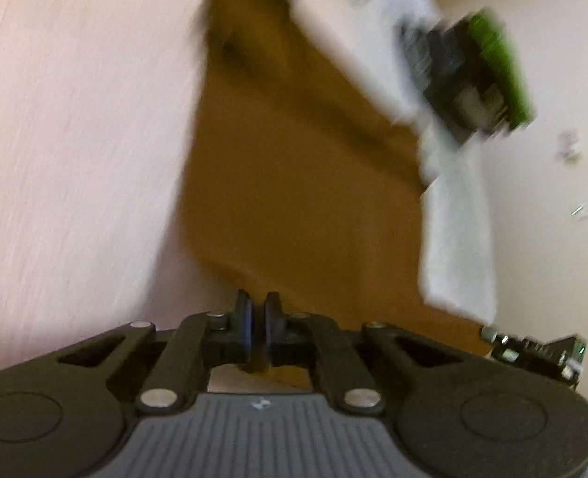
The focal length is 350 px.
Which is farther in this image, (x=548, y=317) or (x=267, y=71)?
(x=548, y=317)

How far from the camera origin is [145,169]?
0.233 m

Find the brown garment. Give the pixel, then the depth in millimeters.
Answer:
(297, 179), 355 millimeters

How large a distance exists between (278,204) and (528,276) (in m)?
1.871

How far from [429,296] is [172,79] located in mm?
540

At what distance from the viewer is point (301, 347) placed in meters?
0.098

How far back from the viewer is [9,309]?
0.147 meters

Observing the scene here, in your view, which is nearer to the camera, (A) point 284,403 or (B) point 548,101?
(A) point 284,403

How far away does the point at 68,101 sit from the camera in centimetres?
18.9

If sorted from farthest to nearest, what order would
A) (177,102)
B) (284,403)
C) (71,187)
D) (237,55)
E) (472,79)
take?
(472,79) > (237,55) > (177,102) > (71,187) > (284,403)

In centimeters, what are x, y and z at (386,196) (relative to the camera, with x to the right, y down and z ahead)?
(13.9, -6.2, 49.7)

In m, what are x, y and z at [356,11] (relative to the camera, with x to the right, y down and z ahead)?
(0.140, -0.470, 0.588)

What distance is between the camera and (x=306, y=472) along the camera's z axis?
0.149 feet

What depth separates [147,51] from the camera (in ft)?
0.795

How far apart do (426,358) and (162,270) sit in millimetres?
201

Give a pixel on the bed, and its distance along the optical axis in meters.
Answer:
(37, 128), 0.170 meters

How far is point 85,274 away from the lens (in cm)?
18.9

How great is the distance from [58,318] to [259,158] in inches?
8.94

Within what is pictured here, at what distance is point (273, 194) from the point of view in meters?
0.325
